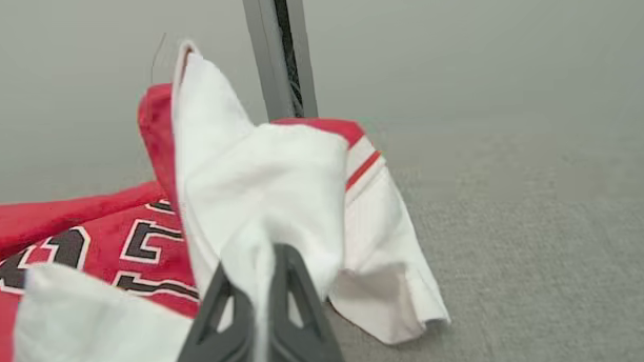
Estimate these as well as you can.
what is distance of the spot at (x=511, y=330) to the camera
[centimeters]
21.2 centimeters.
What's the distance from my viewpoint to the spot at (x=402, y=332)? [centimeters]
21.1 centimeters.
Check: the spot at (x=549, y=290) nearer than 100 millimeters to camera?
No.
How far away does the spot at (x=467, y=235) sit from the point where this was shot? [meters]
0.266 meters.
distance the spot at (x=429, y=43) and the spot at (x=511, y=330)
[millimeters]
423 millimeters.
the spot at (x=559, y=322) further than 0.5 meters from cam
No.
